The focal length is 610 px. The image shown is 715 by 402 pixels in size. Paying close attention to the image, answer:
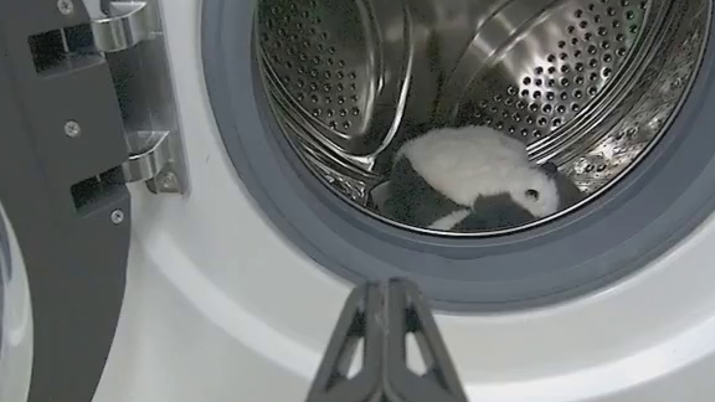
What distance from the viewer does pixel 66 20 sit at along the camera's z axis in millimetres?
295

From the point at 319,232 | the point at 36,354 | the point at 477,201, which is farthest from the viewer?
the point at 477,201

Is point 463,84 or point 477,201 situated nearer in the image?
point 477,201

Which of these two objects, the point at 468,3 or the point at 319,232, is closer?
the point at 319,232

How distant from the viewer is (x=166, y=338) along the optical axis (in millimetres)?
437

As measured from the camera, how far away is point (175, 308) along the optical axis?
424 millimetres

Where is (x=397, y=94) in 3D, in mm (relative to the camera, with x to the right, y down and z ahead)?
(48, -127, 748)

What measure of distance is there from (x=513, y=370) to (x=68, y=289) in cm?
31.0

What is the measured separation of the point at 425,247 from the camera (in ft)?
1.591

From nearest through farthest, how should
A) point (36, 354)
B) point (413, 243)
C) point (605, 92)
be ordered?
point (36, 354) → point (413, 243) → point (605, 92)

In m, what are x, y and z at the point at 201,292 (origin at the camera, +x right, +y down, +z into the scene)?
(-0.111, 0.065, 0.428)

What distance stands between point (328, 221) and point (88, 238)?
15.7 cm

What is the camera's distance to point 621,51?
2.203 ft

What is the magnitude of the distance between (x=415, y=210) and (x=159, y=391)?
29.7cm

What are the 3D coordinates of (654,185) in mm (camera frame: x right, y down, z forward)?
(205, -10, 414)

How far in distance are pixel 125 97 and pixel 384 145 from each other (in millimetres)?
440

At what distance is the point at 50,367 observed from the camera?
32.3cm

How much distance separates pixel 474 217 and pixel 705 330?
0.734 ft

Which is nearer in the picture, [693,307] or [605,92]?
[693,307]

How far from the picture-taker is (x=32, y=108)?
28.9 centimetres

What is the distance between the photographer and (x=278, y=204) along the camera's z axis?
0.401 m

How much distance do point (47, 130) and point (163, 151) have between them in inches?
3.31

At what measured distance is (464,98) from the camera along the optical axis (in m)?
0.731
